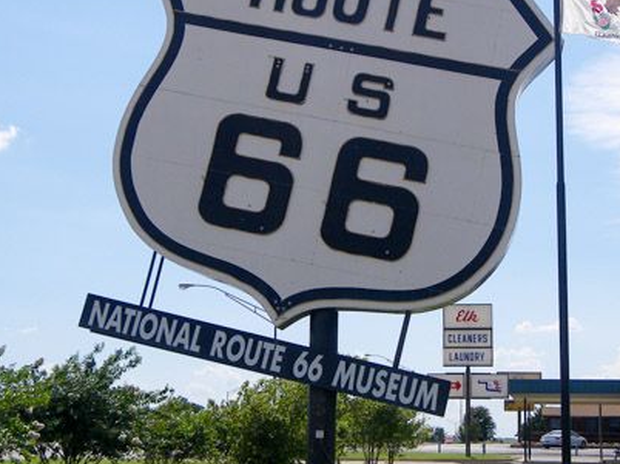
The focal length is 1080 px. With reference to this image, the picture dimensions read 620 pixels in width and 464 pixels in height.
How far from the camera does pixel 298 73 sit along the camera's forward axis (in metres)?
19.1

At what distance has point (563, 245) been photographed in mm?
16757

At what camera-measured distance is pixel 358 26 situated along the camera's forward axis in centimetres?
1918

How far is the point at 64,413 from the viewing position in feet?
73.0

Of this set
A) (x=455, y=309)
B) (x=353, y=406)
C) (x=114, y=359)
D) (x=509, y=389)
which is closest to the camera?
(x=114, y=359)

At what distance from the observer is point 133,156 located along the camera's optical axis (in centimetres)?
1878

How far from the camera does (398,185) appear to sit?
1860 cm

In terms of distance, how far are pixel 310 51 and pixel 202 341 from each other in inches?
214

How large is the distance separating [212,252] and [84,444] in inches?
252

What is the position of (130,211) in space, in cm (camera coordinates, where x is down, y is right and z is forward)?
(-35, -310, 1866)

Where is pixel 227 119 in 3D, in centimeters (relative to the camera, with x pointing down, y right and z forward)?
(-198, -145, 1893)

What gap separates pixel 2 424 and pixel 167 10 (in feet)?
25.5

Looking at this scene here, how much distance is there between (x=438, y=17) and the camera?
19.2 metres

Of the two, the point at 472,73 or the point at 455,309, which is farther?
the point at 455,309

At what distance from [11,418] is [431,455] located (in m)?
63.5

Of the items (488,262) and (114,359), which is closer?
(488,262)

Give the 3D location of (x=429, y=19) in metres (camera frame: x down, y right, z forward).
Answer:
(-3.81, 2.14, 19.18)

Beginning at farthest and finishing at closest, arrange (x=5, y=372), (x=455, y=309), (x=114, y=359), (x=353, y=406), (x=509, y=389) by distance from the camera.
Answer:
(x=509, y=389) → (x=455, y=309) → (x=353, y=406) → (x=114, y=359) → (x=5, y=372)

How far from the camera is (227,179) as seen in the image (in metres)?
18.7

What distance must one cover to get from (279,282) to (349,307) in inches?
48.8

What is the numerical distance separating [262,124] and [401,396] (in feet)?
17.2

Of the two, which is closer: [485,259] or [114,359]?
[485,259]

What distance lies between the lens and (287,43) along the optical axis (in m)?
19.2
